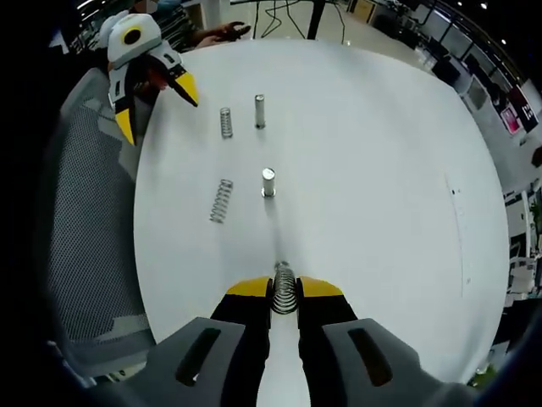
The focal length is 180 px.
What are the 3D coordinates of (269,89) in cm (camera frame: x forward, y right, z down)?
(27.2, -1.4, -19.6)

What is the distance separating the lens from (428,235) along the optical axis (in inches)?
8.46

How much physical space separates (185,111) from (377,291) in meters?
0.41

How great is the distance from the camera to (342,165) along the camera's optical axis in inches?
9.29

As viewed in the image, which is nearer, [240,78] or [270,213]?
[270,213]

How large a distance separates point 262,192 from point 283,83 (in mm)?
216

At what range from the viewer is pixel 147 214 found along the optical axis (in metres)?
0.20

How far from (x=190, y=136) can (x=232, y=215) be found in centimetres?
14.2

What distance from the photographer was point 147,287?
0.574ft

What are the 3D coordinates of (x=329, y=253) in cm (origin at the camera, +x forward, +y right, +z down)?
(20.2, 6.1, 6.3)

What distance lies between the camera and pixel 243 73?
285mm

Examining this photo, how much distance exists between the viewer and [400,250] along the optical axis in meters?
0.21

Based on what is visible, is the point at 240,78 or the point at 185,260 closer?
the point at 185,260

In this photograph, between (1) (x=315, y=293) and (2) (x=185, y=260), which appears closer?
(1) (x=315, y=293)

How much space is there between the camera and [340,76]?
0.986 ft

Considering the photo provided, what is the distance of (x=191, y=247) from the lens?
0.20 metres

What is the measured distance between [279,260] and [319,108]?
0.796 ft
